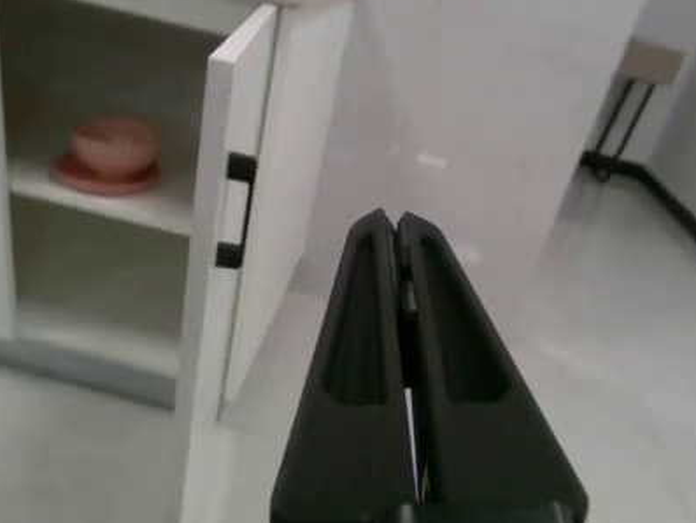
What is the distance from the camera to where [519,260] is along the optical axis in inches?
59.30

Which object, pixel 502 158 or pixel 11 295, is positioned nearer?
pixel 11 295

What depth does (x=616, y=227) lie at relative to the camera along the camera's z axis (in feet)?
7.482

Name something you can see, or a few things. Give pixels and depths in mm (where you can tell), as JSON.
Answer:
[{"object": "bowl", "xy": [113, 144], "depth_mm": 924}, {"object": "open door", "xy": [232, 264]}]

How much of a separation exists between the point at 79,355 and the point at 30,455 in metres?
0.194

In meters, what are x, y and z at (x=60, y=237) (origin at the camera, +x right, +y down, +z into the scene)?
(-0.647, -0.053, 1.279)

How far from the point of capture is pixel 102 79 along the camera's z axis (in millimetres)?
1317

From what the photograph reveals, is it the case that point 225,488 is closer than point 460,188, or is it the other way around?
point 225,488

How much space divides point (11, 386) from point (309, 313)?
642 millimetres

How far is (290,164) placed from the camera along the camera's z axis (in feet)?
3.192

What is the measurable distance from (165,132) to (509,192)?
0.828 meters

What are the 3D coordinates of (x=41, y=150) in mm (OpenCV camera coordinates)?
(-569, -207, 1049)

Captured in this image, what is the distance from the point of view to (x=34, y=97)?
49.21 inches

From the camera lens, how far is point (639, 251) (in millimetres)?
2136

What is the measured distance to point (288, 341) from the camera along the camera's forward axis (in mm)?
1315

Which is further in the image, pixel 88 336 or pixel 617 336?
pixel 617 336

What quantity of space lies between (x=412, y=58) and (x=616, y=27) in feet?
1.467

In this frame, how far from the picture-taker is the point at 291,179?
1034 millimetres
